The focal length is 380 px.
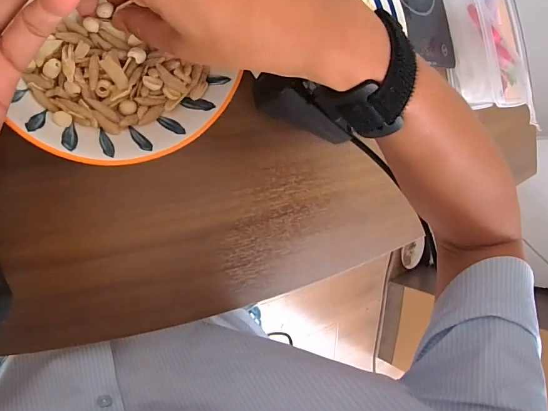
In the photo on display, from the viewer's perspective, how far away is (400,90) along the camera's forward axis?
0.594ft

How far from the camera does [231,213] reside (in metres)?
0.301

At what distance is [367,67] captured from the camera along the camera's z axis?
0.172 metres

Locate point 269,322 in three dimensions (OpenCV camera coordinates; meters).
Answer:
(0.002, 0.425, 1.372)

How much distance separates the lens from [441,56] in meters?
0.483

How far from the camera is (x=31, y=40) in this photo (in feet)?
0.425

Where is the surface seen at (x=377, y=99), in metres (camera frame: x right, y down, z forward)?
(0.053, -0.049, 0.181)

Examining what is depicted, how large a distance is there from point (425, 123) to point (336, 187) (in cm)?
17.5

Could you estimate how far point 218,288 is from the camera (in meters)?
0.304

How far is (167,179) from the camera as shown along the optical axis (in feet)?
0.864

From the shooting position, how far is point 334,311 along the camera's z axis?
5.168 ft

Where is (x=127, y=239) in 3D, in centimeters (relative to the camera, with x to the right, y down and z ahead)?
(-10.1, 2.6, 25.3)

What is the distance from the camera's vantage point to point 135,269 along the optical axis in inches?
10.23

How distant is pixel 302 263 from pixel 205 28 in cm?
24.2
